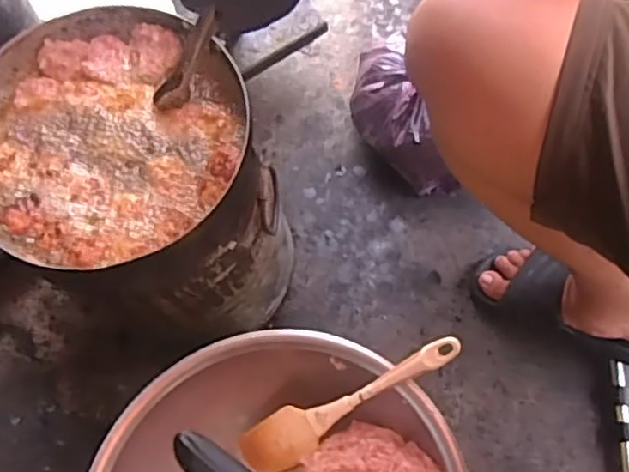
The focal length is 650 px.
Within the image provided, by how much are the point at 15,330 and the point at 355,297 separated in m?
0.493

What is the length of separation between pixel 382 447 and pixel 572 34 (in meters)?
0.376

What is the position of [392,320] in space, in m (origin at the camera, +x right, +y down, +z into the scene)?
(0.115, 0.123, 0.935)

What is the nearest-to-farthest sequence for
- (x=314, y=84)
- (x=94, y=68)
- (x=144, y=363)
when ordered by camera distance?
(x=94, y=68) → (x=144, y=363) → (x=314, y=84)

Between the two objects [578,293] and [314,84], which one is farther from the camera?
[314,84]

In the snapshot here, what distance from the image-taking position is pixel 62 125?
0.704m

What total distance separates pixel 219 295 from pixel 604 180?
1.484 feet

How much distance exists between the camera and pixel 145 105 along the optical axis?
70.4 centimetres

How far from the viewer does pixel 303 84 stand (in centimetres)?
110.3

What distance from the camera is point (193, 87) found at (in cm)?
70.3

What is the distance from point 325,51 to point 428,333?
520mm

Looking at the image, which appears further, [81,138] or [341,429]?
[81,138]

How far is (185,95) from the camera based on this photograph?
2.303 ft

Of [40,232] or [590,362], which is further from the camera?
[590,362]

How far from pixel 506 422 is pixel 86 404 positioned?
581 millimetres

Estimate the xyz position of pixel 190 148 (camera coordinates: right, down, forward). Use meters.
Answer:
(-0.122, -0.087, 0.674)

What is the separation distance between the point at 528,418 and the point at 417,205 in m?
0.354

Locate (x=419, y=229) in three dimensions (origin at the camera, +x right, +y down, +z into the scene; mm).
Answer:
(161, -10, 982)

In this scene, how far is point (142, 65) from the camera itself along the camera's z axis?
0.726 meters

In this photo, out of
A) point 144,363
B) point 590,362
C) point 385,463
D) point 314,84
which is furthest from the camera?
point 314,84

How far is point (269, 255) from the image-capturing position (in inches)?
32.62

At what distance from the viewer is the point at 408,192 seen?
0.992 m

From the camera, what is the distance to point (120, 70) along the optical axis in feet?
2.376
